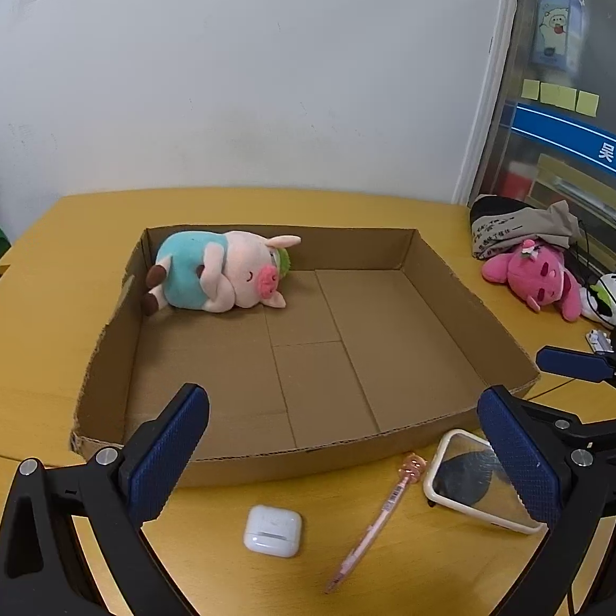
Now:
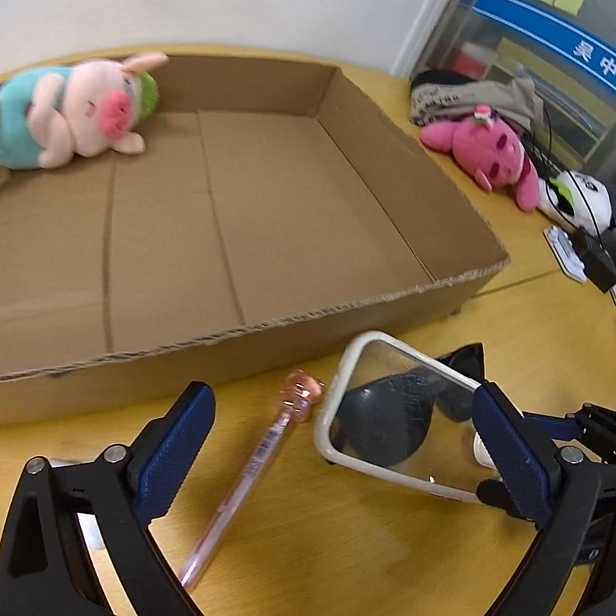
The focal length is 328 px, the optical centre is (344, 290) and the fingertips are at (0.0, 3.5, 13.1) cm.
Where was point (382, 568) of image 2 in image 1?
[465, 569]
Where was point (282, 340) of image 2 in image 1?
[404, 437]
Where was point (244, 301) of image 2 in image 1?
[377, 417]
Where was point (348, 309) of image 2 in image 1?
[443, 418]
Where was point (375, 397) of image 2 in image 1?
[458, 465]
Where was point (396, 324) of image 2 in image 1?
[469, 424]
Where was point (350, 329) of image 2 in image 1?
[443, 429]
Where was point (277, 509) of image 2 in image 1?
[400, 532]
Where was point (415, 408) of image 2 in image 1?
[482, 471]
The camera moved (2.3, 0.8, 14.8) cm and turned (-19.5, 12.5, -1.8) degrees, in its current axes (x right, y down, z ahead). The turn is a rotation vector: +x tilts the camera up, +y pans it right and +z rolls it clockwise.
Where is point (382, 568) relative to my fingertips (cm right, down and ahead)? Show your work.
Match in image 1: (465, 569)
Lens distortion: too large to triangulate
Estimated depth: about 13.6 cm
Right of the camera: about 2.2 cm
Down from the camera: about 15.9 cm
From the fingertips = (right, down, depth) - fingertips = (2.2, 15.9, 13.6) - (0.0, 3.5, 13.1) = (2.2, 12.4, 0.5) cm
Would closing now pinch that exact spot? no
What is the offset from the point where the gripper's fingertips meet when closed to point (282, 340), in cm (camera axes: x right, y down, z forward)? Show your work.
Match in image 1: (404, 437)
Lens distortion: too large to triangulate
Estimated depth: about 14.1 cm
Right of the camera = (x - centre x) * depth / focal length = (282 - 344) * 14.1 / 328 = -2.7 cm
Down from the camera = (y - centre y) * depth / focal length = (340 - 290) * 14.1 / 328 = 2.1 cm
From the fingertips = (right, down, depth) - fingertips = (-2.7, 2.1, 14.1) - (0.0, 3.5, 13.1) = (-2.7, -1.4, 1.0) cm
Would closing now pinch that exact spot? maybe
